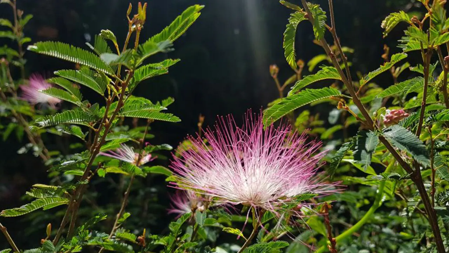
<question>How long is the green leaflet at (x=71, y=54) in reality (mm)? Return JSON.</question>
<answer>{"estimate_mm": 30}</answer>
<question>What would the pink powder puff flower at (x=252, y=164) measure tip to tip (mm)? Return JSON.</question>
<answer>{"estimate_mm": 69}</answer>
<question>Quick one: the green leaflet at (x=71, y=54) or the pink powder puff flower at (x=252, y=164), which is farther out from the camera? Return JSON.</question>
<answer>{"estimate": "pink powder puff flower"}</answer>
